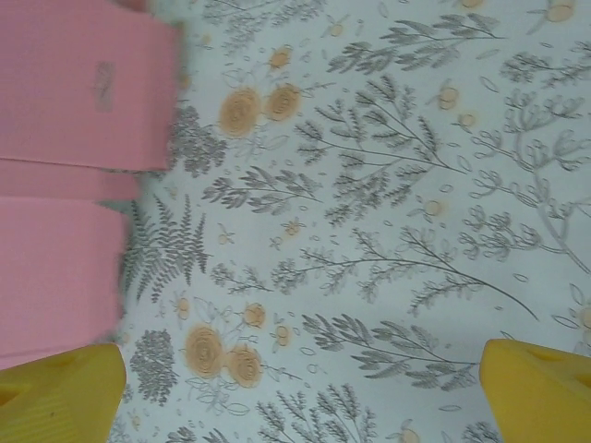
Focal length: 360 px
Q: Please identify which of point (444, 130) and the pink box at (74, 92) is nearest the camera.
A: point (444, 130)
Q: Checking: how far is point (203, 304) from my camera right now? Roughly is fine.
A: around 29 centimetres
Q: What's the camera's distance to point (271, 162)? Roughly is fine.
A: around 27 centimetres
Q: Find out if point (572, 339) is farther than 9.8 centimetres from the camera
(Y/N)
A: Y
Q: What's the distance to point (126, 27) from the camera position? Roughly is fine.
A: around 28 centimetres
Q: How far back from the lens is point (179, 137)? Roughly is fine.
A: around 33 centimetres
